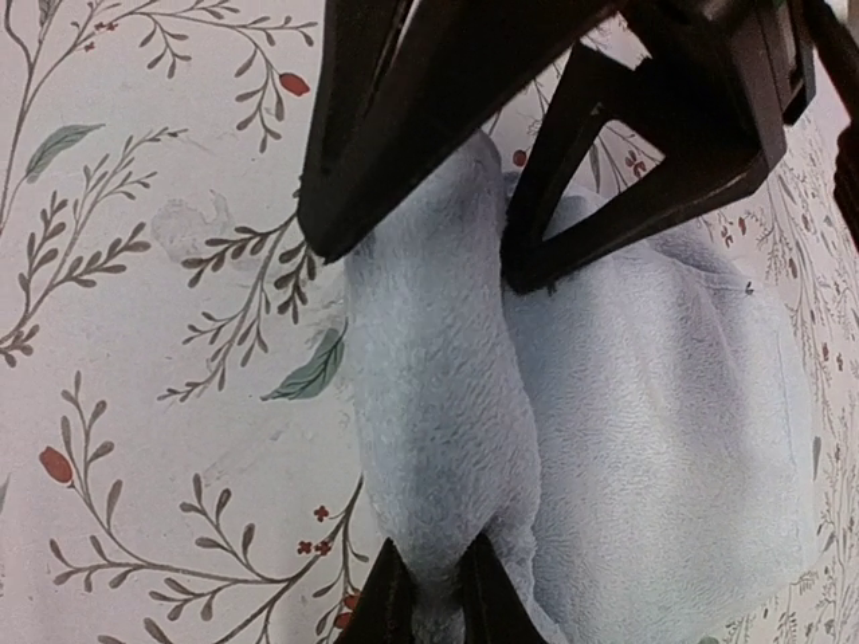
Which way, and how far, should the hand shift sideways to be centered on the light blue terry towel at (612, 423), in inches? Right by 2.3 inches
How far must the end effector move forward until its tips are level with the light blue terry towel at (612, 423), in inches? About 2.0 inches
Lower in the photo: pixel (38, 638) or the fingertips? Pixel (38, 638)
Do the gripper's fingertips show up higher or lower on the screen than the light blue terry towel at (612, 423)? Lower
